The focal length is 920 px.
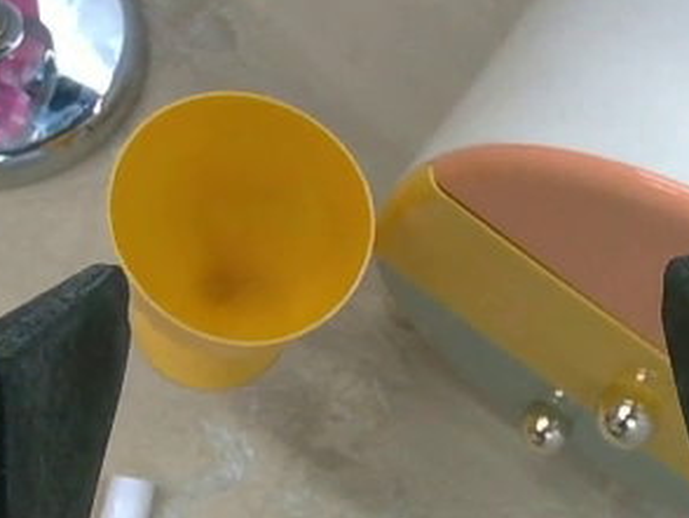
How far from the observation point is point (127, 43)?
455mm

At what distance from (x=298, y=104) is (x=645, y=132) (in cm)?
26.6

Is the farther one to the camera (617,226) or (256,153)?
(256,153)

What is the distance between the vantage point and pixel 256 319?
0.39 m

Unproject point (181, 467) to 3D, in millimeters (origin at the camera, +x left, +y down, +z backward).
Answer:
(73, 94, -431)

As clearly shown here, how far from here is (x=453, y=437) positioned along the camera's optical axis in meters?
0.46

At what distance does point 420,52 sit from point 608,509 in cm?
26.0

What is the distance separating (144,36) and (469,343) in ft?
0.75

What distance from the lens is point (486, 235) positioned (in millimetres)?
303

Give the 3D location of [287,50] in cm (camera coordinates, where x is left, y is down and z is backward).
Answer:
(3.1, -11.3, -49.2)

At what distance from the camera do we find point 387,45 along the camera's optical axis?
50.5cm

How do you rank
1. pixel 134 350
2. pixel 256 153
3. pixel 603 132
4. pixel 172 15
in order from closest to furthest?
1. pixel 603 132
2. pixel 256 153
3. pixel 134 350
4. pixel 172 15

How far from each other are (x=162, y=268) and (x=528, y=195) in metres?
0.15

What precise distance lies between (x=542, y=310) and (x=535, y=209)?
6.1cm

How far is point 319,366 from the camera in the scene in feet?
1.49

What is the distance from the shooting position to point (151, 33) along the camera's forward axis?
47.8 cm

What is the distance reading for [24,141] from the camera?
0.43 metres

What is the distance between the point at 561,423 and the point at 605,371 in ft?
0.24

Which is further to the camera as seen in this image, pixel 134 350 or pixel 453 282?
pixel 134 350

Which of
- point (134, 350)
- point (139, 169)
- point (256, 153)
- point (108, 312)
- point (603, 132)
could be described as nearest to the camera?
point (108, 312)

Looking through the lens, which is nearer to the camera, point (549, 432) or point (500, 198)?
point (500, 198)

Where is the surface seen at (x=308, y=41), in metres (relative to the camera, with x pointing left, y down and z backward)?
(0.020, -0.119, -0.496)

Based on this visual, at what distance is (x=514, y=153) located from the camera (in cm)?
26.6
